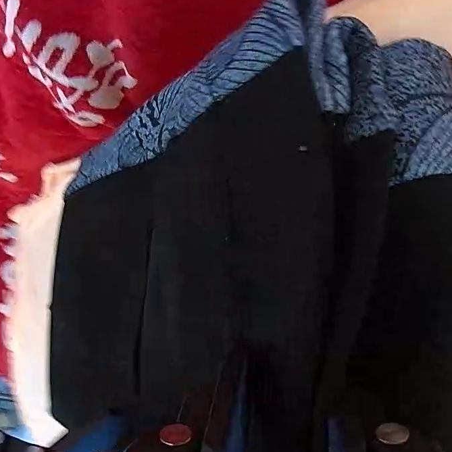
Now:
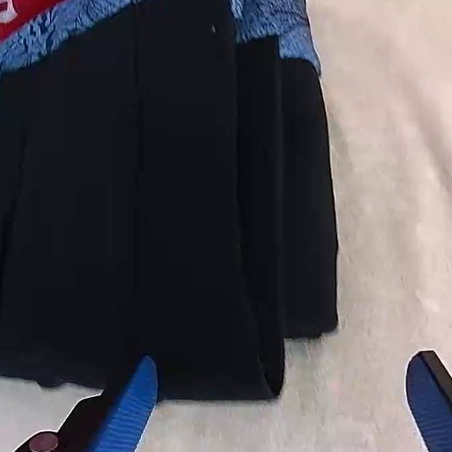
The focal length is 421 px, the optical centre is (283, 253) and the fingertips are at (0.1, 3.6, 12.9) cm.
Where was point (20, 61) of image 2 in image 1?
[137, 155]
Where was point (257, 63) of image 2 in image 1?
[362, 177]
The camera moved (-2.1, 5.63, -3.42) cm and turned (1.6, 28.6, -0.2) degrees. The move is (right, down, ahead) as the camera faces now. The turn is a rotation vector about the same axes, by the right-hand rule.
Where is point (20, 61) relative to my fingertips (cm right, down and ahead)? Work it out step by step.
In image 1: (137, 155)
Lens distortion: too large to triangulate
Depth ≈ 17.4 cm
Right of the camera ≈ -14.0 cm
Down from the camera ≈ -10.3 cm
From the fingertips = (right, down, depth) - fingertips = (-14.0, -10.3, 17.4) - (0.1, 3.6, 12.9) = (-14.1, -13.9, 4.5) cm
Between the fingers? no
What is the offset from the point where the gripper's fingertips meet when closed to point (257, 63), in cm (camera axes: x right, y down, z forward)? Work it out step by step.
In image 1: (362, 177)
Lens distortion: too large to triangulate
Depth ≈ 14.2 cm
Right of the camera ≈ -1.0 cm
Down from the camera ≈ -6.9 cm
From the fingertips = (right, down, depth) - fingertips = (-1.0, -6.9, 14.2) - (0.1, 3.6, 12.9) = (-1.1, -10.5, 1.3) cm
Between the fingers? no
